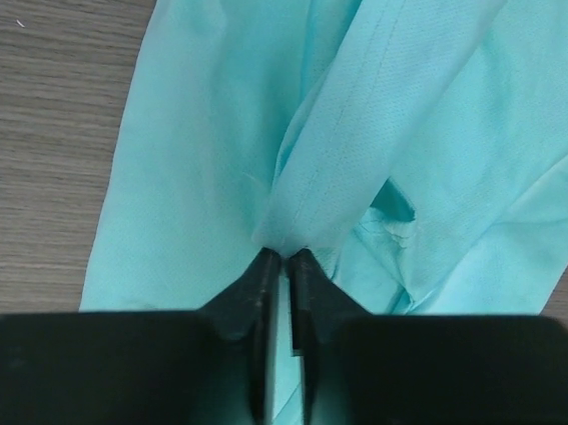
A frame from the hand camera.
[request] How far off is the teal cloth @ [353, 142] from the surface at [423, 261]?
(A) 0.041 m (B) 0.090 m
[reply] B
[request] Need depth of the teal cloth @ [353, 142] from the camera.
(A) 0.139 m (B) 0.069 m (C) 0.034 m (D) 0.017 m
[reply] A
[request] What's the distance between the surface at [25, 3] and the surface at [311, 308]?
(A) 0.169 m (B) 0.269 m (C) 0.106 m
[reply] A
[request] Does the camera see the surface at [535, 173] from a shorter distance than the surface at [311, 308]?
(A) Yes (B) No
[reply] B
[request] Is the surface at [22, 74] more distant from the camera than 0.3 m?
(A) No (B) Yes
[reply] A
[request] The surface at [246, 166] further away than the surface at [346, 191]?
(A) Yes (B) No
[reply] A
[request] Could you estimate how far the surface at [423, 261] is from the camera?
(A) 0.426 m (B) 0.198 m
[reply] B
